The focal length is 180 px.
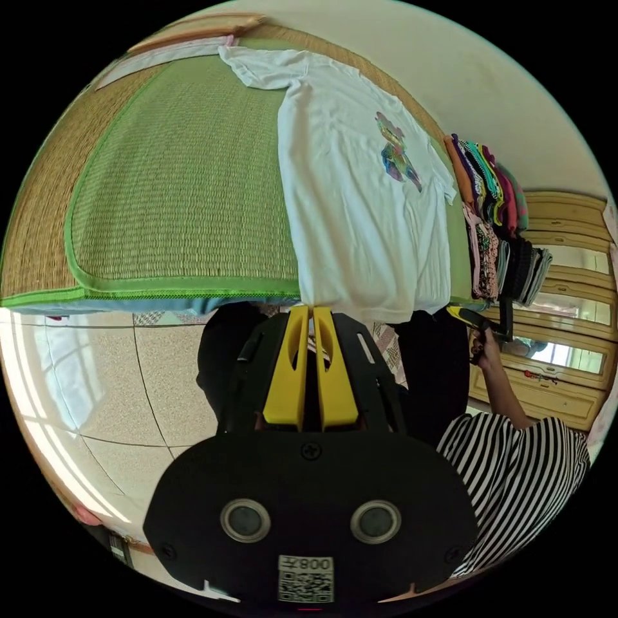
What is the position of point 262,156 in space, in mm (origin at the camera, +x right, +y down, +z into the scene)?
(-74, -241, 211)

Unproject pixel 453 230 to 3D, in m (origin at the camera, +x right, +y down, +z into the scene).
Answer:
(0.612, -0.354, 0.587)

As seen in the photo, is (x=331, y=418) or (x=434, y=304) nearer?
(x=331, y=418)

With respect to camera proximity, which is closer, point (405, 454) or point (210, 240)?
point (405, 454)

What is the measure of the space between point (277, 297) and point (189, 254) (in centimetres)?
12.9

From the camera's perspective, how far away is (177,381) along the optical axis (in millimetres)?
712

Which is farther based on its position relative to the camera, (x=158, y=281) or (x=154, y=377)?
(x=154, y=377)

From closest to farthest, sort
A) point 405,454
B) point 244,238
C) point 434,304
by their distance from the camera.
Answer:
point 405,454 < point 244,238 < point 434,304

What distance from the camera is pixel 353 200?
29.6 cm

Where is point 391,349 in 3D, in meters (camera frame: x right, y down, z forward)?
(0.717, 0.322, 1.501)

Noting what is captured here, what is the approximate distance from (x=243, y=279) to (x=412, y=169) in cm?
60.5

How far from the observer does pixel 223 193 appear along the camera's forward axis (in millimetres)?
193

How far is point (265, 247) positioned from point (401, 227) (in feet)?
1.118

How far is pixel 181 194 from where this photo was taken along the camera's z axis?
0.167 meters

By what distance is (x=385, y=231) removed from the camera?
1.143 ft

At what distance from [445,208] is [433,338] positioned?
53.6 centimetres

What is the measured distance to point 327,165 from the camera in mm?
265

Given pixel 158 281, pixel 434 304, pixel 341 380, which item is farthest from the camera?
pixel 434 304

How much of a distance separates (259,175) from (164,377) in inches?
36.76

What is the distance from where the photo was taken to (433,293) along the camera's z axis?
0.480 meters

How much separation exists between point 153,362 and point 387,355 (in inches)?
64.41

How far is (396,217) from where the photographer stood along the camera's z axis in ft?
1.221

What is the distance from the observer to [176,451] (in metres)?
0.706
